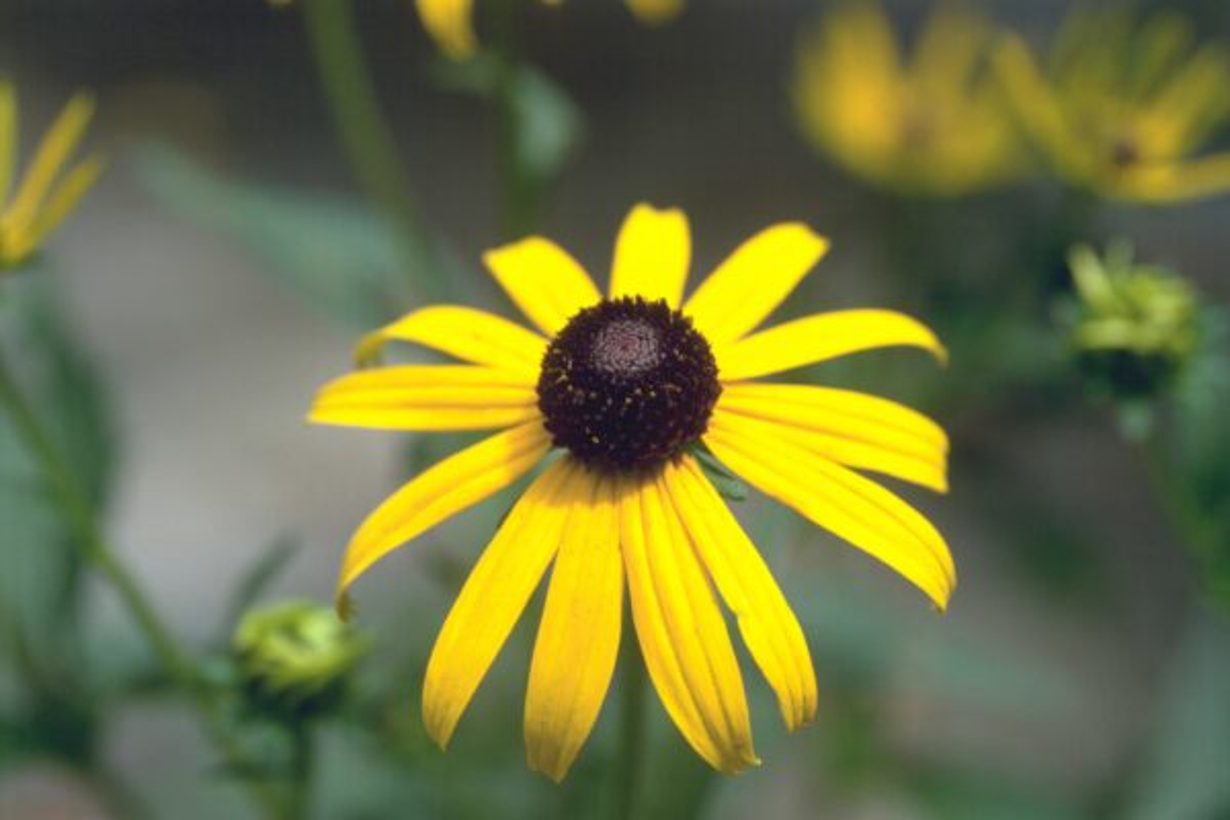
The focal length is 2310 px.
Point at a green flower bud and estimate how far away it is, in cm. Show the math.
Pixel: (1130, 322)
Edge pixels: (1087, 247), (1159, 394)
Apparent size = sqrt((1159 - 1087)^2 + (394 - 247)^2) = 164 px
True size ≈ 1.9 cm
Distance = focal length * true size / apparent size = 2310 * 1.9 / 164 = 26.8 cm
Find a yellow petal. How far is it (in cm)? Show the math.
Pixel: (577, 636)
Edge pixels: (550, 775), (605, 480)
Apparent size = sqrt((605 - 550)^2 + (775 - 480)^2) = 300 px
True size ≈ 2.7 cm
Distance = focal length * true size / apparent size = 2310 * 2.7 / 300 = 20.8 cm
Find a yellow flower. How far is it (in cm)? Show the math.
Pixel: (644, 476)
Edge pixels: (349, 550), (927, 421)
Apparent size = sqrt((927 - 349)^2 + (550 - 421)^2) = 592 px
True size ≈ 5.7 cm
Distance = focal length * true size / apparent size = 2310 * 5.7 / 592 = 22.2 cm
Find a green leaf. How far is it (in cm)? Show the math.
Pixel: (292, 234)
Edge pixels: (136, 156), (406, 296)
Apparent size = sqrt((406 - 136)^2 + (296 - 156)^2) = 304 px
True size ≈ 4.2 cm
Distance = focal length * true size / apparent size = 2310 * 4.2 / 304 = 31.9 cm
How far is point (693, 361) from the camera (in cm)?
22.7
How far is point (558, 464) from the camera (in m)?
0.224
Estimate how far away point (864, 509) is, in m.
0.216
